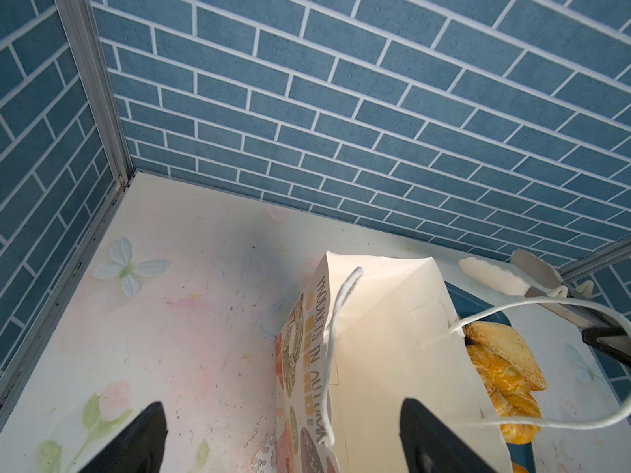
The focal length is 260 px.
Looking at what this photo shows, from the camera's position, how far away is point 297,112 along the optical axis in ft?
1.611

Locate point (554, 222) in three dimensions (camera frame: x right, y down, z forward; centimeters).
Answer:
(56.7, -2.6, 72.6)

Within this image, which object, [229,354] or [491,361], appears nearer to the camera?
[229,354]

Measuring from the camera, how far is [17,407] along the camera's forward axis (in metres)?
0.284

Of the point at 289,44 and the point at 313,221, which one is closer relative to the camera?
the point at 289,44

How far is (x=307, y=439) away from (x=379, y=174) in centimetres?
49.7

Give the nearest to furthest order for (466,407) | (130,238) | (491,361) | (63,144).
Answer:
(466,407) → (63,144) → (130,238) → (491,361)

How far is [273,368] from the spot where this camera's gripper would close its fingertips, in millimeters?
371

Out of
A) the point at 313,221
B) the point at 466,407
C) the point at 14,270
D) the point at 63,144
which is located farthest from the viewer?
the point at 313,221

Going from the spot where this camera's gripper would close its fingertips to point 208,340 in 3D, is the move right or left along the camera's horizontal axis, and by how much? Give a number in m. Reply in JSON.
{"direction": "left", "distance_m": 0.168}

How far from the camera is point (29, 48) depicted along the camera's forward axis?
1.022ft

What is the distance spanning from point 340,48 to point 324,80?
45 millimetres

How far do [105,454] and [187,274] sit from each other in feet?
1.466

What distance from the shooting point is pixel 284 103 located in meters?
0.480

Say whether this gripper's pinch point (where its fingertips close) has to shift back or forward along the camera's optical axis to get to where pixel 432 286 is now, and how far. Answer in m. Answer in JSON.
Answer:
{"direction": "forward", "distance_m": 0.189}

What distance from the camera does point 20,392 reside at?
0.295 metres

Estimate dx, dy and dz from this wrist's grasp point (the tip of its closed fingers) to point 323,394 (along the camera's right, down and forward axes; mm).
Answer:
(18, 45, 90)

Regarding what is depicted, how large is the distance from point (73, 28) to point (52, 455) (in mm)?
542

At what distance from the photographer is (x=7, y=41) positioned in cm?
28.2

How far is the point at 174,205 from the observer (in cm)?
53.5

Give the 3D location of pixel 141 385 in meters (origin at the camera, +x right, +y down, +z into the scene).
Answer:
(-0.256, 0.204, 0.345)

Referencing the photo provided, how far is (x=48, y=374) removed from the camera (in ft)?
1.032

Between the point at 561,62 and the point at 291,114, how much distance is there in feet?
1.318

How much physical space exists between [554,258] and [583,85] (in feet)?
1.689

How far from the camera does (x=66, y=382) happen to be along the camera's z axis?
0.317 meters

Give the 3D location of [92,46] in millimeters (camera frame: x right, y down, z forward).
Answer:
(-343, -272, 388)
